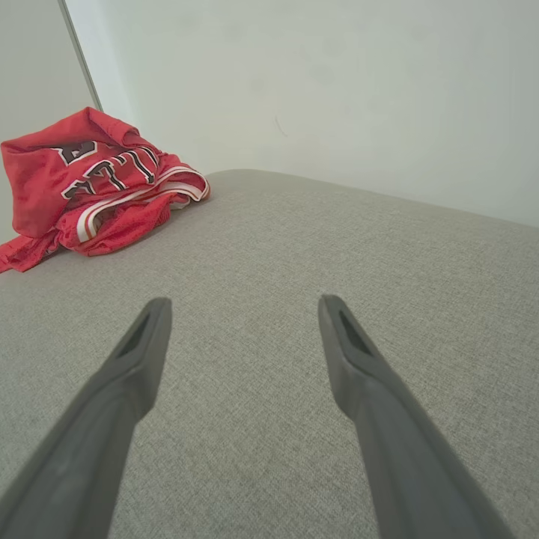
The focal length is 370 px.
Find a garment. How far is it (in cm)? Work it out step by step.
Location: (99, 186)
Edge pixels: (56, 123), (109, 252)
Apparent span = sqrt((109 - 56)^2 + (252 - 123)^2) = 139 px
Physical span: about 14.0 cm
Distance from the camera = focal length * physical span / apparent span = 370 * 14.0 / 139 = 37.3 cm
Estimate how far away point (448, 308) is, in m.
0.23
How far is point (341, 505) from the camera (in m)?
0.16
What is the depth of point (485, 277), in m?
0.25
